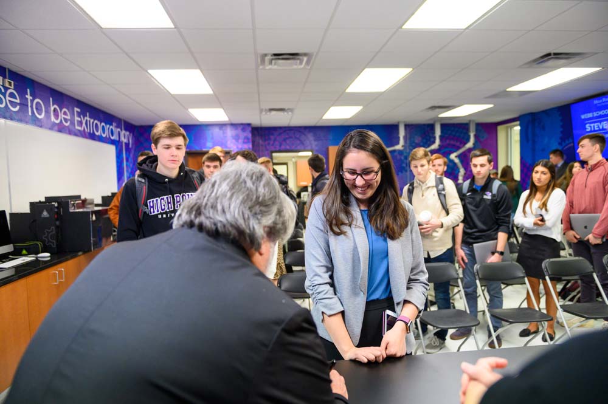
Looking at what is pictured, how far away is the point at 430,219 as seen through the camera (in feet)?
10.6

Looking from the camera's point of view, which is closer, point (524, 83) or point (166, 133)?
point (166, 133)

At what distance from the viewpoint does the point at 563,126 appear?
8.41 m

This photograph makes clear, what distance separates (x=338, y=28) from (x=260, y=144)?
703 centimetres

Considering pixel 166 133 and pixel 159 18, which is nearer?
pixel 166 133

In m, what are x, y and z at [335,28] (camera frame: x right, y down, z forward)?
(0.33, -1.80, 3.71)

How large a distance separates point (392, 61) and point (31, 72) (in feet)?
15.7

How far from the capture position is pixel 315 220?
1.60m

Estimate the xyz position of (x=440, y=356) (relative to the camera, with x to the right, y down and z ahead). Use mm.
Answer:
(481, 546, 1258)

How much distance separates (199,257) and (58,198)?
4.38m

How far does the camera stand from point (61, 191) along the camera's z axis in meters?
5.45

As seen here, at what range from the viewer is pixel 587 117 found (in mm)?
7324

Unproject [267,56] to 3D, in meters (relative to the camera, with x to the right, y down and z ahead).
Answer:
(-0.46, -1.83, 4.51)

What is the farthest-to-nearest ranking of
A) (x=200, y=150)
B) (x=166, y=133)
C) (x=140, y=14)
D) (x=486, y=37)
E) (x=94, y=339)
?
(x=200, y=150) → (x=486, y=37) → (x=140, y=14) → (x=166, y=133) → (x=94, y=339)

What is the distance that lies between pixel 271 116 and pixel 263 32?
4.94 meters

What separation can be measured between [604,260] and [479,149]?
1.51m

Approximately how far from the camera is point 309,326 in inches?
28.5

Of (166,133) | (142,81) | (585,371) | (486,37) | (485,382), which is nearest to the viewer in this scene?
(585,371)

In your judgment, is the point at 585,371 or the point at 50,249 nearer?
the point at 585,371

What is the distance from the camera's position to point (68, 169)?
18.5 ft

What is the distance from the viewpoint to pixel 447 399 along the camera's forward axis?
3.40 ft

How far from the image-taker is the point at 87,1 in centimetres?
301

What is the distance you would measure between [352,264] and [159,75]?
468 cm
